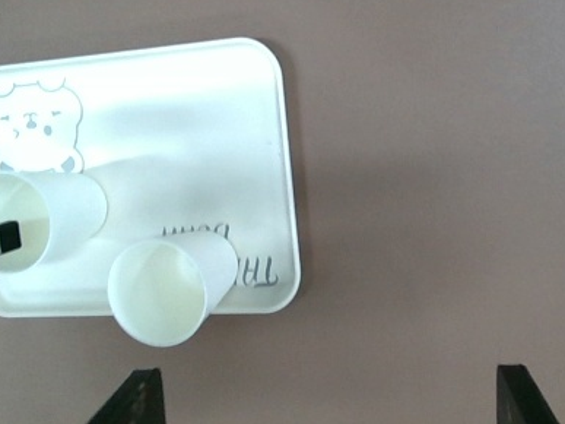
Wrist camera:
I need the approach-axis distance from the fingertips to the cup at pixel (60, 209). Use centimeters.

28.4 cm or so.

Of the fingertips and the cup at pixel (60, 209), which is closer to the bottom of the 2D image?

The fingertips are nearer the bottom of the 2D image than the cup at pixel (60, 209).

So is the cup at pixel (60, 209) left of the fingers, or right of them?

Confirmed: left.

